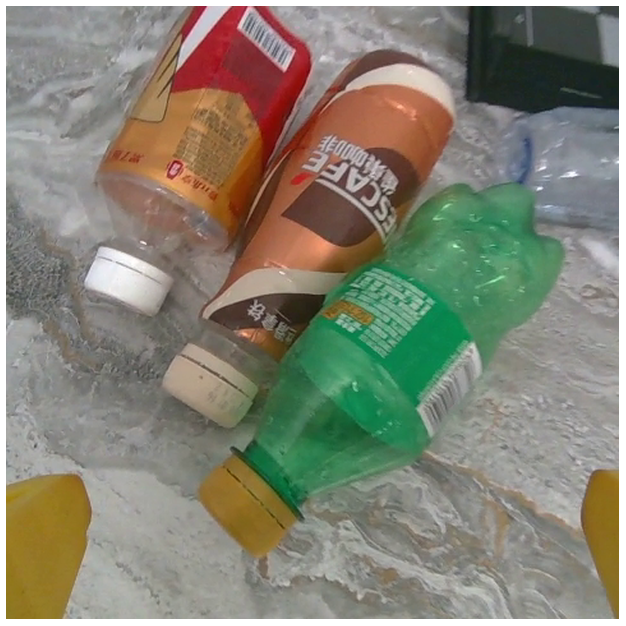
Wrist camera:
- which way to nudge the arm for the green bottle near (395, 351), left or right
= right
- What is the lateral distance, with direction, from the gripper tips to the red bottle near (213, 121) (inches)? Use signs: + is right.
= -1.8
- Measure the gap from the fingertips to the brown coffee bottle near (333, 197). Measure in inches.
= 4.7
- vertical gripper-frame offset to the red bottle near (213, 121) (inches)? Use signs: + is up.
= 2.2
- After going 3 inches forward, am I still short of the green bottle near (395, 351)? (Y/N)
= N
